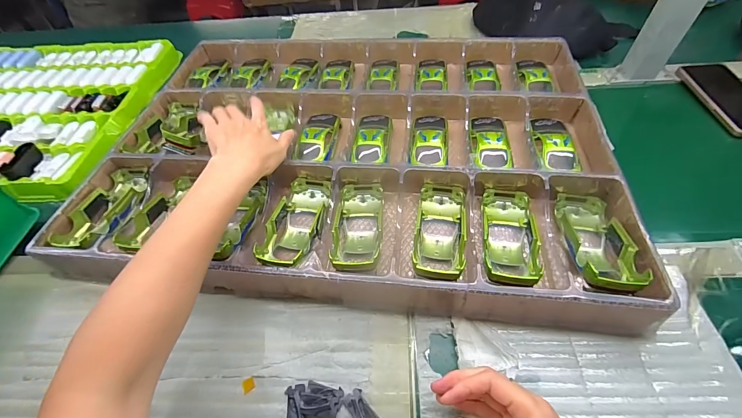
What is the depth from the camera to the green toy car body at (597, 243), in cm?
34.8
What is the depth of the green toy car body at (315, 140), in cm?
48.1
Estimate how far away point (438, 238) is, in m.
0.351
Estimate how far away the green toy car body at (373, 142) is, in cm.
47.2
